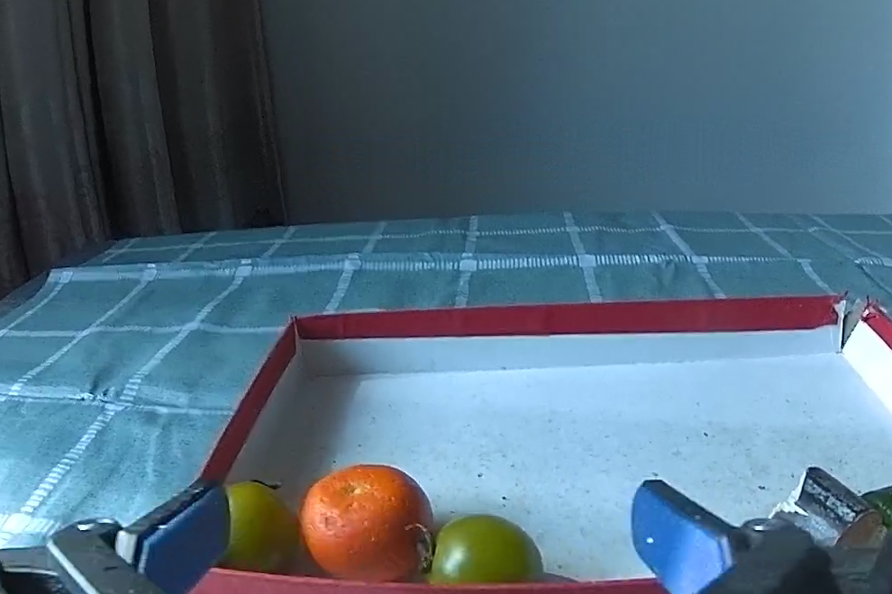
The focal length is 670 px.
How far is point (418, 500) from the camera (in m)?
0.215
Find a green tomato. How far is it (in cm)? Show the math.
Position in the image: (476, 550)
Endpoints: (434, 549), (537, 549)
Size in the image = 537 - 434 = 103 px
Real size: about 3.1 cm
Distance = focal length * real size / size in the image = 670 * 3.1 / 103 = 20.2 cm
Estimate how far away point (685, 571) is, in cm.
11.3
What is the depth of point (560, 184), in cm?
118.1
